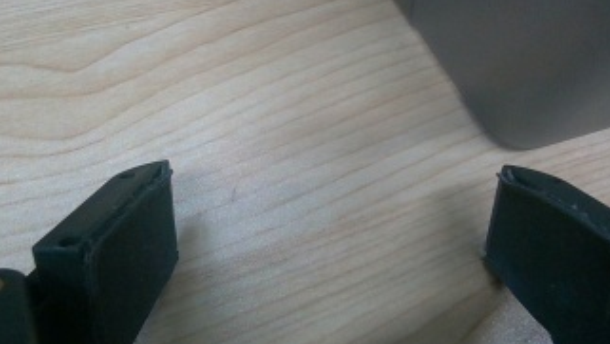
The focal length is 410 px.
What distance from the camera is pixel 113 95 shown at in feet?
0.350

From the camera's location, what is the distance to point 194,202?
94mm

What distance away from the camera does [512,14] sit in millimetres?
89

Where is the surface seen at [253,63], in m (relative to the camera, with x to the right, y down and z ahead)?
(-0.014, -0.030, 0.114)

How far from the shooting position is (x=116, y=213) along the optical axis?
0.201ft

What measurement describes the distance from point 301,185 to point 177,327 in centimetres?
4.1

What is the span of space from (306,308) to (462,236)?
3.9 centimetres

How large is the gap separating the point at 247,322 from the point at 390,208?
4.1cm

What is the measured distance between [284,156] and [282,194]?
10mm

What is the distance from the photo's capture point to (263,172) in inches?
3.88

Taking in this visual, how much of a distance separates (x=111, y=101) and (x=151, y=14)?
3.3 centimetres

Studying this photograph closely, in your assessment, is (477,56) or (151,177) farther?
(477,56)

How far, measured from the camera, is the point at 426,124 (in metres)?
0.108

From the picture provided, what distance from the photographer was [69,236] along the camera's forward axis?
0.179 ft

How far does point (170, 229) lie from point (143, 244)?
11mm

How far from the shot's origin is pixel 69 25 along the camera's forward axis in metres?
0.118

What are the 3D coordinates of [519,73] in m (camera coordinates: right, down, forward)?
(0.048, -0.022, 0.092)

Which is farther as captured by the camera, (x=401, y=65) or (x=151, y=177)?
(x=401, y=65)

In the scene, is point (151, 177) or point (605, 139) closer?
point (151, 177)

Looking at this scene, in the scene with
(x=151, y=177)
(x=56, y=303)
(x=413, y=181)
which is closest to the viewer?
(x=56, y=303)

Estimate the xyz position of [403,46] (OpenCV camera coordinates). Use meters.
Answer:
(0.029, -0.036, 0.120)

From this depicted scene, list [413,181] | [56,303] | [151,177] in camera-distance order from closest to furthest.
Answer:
[56,303] < [151,177] < [413,181]

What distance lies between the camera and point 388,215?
0.095 meters
